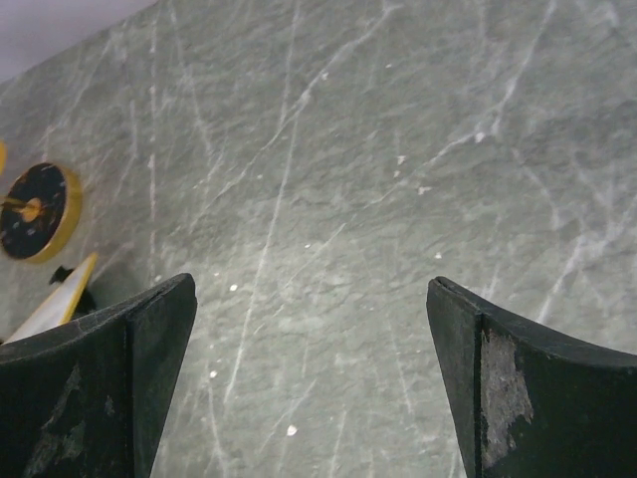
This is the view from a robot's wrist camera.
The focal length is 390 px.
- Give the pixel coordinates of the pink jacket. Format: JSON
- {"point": null}
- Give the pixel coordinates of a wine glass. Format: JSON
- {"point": null}
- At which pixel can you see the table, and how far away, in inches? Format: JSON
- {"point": [399, 148], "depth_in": 15.8}
